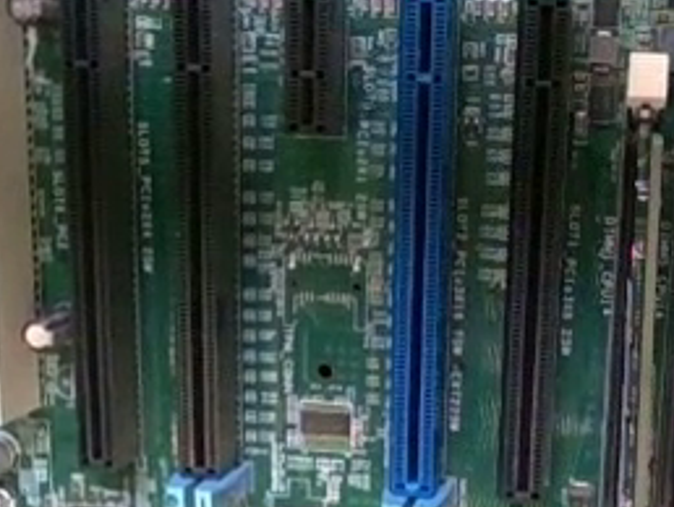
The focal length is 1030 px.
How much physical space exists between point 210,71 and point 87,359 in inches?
2.28

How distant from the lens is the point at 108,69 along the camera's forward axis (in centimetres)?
19.7

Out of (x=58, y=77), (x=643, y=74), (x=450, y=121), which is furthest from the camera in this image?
(x=58, y=77)

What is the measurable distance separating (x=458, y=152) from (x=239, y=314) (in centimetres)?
5.2

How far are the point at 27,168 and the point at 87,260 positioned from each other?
0.072 ft

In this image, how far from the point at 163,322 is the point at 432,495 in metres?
0.062

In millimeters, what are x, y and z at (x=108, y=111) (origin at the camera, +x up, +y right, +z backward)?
(25, -40, -198)

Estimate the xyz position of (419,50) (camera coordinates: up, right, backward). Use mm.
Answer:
(34, 15, -180)

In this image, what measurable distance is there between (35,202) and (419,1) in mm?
84

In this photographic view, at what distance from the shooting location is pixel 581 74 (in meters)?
0.181

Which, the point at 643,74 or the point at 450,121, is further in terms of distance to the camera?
the point at 450,121

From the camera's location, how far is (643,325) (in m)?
0.168

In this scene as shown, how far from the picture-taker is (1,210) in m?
0.201

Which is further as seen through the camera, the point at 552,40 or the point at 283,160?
the point at 283,160

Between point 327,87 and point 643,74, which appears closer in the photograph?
point 643,74

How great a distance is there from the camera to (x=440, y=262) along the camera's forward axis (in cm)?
18.3

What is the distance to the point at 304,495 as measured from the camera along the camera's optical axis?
20.4 centimetres

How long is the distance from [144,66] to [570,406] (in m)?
0.101

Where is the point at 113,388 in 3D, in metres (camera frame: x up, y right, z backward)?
(-0.026, -0.041, -0.203)

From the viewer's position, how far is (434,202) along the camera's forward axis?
182 mm

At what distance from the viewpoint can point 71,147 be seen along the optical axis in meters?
0.199

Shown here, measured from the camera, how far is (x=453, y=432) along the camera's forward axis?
19.5 centimetres

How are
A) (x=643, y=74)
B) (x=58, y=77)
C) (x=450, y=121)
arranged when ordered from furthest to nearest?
(x=58, y=77)
(x=450, y=121)
(x=643, y=74)
